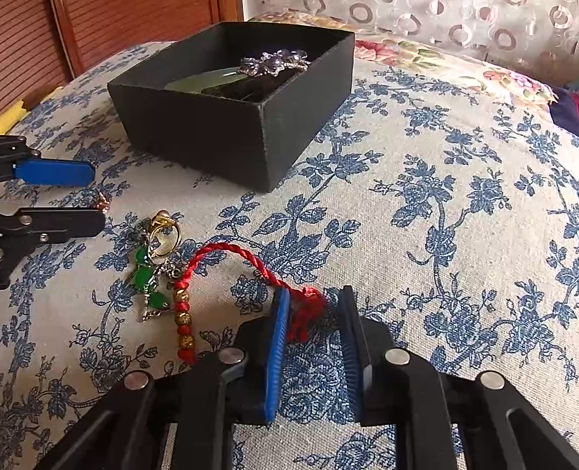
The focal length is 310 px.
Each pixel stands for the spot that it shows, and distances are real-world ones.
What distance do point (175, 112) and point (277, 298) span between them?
0.115 metres

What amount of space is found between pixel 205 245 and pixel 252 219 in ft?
0.092

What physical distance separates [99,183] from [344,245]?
17.2cm

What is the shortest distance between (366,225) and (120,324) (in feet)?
0.432

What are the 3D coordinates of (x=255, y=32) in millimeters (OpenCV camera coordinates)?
(-32, -168, 220)

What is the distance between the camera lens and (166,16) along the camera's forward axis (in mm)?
897

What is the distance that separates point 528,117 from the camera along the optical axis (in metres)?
0.215

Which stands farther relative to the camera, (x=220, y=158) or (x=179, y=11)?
(x=179, y=11)

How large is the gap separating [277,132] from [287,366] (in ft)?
0.355

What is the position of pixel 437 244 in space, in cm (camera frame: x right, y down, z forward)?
(7.4, 0.5, 14.5)

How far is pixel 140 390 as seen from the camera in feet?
0.216

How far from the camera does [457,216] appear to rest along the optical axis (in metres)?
0.155

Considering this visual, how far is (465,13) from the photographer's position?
1.286m

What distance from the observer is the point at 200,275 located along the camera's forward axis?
0.470 ft

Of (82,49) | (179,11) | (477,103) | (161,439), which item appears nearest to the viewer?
(161,439)

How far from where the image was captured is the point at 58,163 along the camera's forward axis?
16.1cm

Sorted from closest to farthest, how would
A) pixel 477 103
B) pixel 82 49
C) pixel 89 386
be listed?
1. pixel 89 386
2. pixel 477 103
3. pixel 82 49

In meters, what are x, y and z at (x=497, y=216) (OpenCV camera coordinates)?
(0.120, -0.009, 0.152)

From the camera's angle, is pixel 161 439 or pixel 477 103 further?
pixel 477 103

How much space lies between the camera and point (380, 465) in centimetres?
8.9

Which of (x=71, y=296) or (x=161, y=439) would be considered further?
(x=71, y=296)

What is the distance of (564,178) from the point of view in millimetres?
169

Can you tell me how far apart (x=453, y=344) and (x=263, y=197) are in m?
0.122
